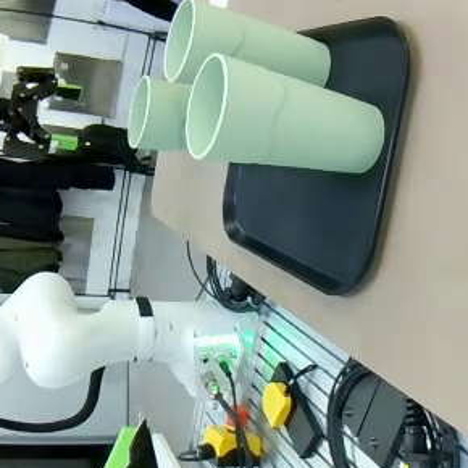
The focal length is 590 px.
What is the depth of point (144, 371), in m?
4.344
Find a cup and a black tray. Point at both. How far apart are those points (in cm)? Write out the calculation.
Cup: at (255, 115), depth ≈ 43.5 cm
Black tray: at (313, 223), depth ≈ 60.5 cm
Gap in the image plane ≈ 8.4 cm
Depth gap = 60.5 - 43.5 = 17.0 cm
Distance = sqrt(gap in the image plane^2 + depth gap^2) = sqrt(8.4^2 + 17.0^2) = 19.0 cm
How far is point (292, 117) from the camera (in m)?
0.454
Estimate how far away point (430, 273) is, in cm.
45.3
